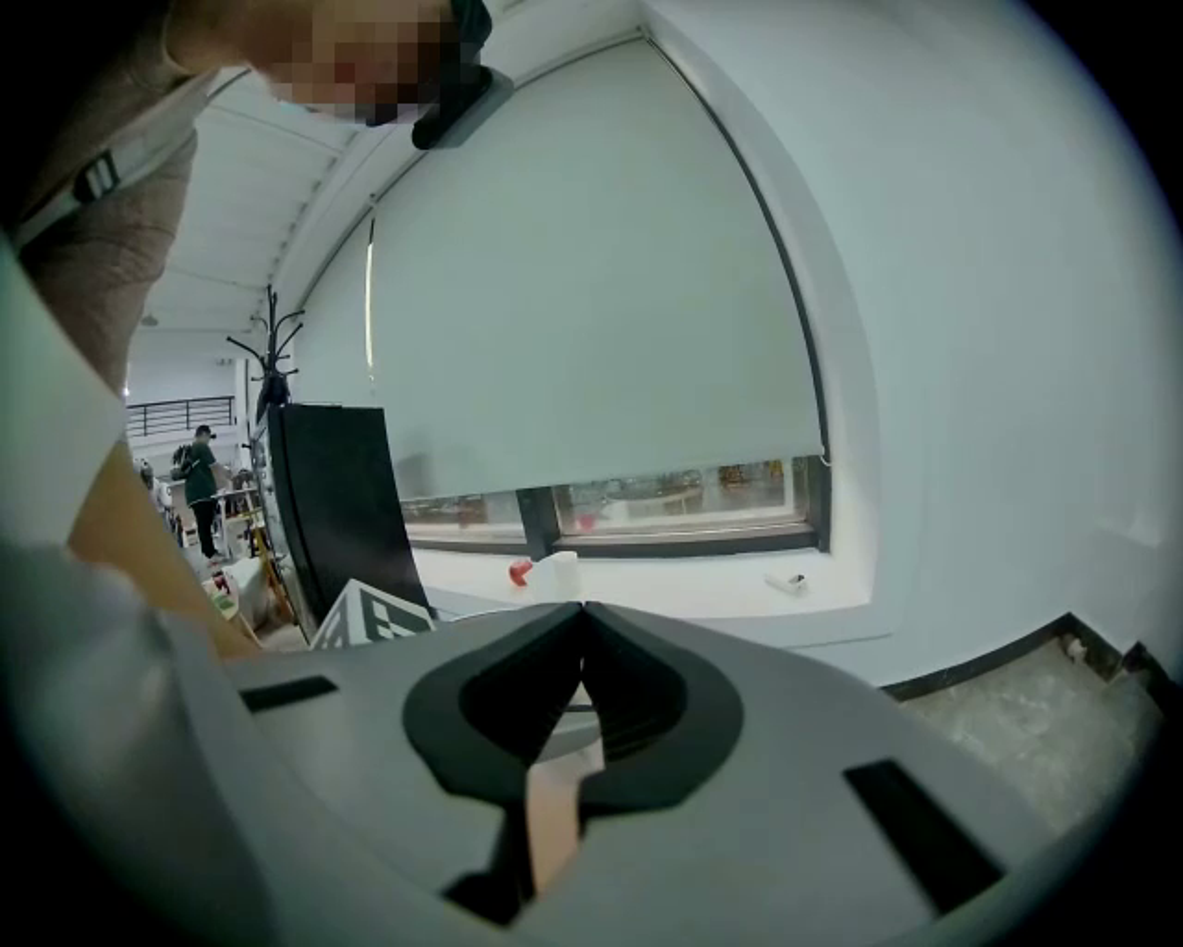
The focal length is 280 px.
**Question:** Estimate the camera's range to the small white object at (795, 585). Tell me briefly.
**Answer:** 51.9 centimetres, roughly.

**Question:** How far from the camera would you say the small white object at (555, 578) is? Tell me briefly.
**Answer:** It's roughly 73.7 centimetres from the lens.

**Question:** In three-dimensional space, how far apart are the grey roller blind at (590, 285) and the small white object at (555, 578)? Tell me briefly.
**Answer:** 81.9 centimetres

